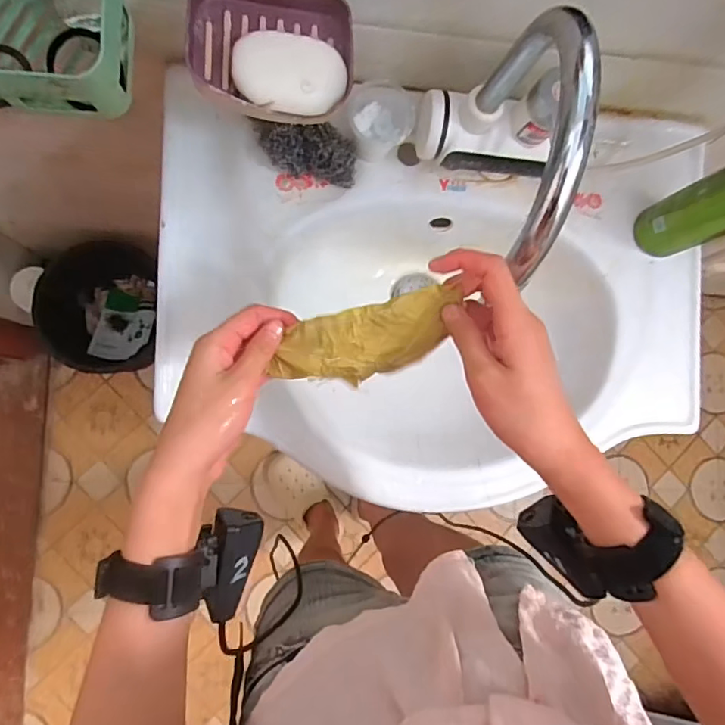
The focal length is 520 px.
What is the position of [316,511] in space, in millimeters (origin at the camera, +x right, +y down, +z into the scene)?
(-106, 345, 1210)

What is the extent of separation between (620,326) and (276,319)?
1.400ft

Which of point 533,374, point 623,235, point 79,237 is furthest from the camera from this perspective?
point 79,237

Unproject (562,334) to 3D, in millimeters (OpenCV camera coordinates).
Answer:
(244, -34, 637)

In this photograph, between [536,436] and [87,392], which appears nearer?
[536,436]

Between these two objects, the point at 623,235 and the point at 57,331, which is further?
the point at 57,331

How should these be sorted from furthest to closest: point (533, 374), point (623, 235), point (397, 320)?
1. point (623, 235)
2. point (397, 320)
3. point (533, 374)

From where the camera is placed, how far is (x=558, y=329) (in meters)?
0.642

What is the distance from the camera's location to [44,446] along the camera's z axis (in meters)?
1.213

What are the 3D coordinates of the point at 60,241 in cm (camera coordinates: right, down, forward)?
(-59.0, -23.6, 102.5)

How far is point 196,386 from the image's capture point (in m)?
0.326

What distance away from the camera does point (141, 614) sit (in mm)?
297

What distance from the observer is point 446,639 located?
39.5 cm

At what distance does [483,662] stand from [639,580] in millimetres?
141

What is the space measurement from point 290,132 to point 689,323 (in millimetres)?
491

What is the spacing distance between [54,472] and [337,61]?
1160 mm

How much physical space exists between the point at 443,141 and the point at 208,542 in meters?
0.399

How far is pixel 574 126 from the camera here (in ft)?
0.959

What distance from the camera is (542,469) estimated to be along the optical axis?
310mm

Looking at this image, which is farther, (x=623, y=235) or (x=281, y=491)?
(x=281, y=491)

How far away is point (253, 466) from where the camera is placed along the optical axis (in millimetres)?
1280

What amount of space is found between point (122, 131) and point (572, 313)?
2.266 ft

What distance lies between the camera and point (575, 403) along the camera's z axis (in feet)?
2.013
